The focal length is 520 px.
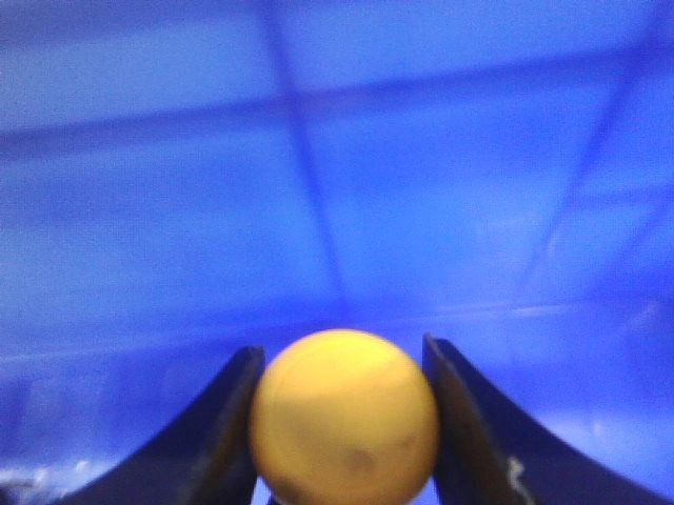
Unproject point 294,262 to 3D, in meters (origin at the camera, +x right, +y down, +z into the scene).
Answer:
(-0.012, 0.007, 0.156)

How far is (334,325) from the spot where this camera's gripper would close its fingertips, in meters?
0.088

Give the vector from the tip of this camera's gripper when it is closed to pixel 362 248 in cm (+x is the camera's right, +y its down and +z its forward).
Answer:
(0.6, -3.0, 3.5)

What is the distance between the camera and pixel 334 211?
13.3 centimetres

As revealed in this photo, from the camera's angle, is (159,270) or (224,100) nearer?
(224,100)

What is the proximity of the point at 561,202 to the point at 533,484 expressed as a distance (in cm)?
9.1

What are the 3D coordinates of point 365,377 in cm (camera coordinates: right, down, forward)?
(0.6, 2.7, 10.2)

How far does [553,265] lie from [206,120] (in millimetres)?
122

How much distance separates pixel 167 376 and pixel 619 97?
7.02 inches

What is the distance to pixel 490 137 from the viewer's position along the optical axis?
0.113 m

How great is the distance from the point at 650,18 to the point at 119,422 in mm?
206

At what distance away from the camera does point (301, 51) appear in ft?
0.294

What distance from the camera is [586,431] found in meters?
0.183

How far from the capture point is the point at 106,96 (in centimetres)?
9.5

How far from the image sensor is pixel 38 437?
20.1cm

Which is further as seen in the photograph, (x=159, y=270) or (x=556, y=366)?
(x=556, y=366)

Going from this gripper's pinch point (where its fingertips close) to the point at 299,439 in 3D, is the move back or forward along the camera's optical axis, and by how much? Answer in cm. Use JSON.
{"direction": "back", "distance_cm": 2.3}

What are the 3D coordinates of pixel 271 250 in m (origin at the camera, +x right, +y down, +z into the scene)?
(-0.018, 0.003, 0.148)

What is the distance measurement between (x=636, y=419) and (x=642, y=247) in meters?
0.064

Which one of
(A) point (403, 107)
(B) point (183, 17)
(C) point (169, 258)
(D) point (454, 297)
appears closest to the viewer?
(B) point (183, 17)

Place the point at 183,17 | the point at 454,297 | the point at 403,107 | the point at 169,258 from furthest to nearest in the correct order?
the point at 454,297 → the point at 169,258 → the point at 403,107 → the point at 183,17

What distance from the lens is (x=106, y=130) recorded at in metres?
0.102

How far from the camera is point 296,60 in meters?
0.091

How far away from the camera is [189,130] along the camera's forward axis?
104 mm

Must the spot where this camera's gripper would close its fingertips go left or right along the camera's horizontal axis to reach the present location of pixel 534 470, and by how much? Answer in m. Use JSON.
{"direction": "right", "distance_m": 0.023}

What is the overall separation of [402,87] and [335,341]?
52mm
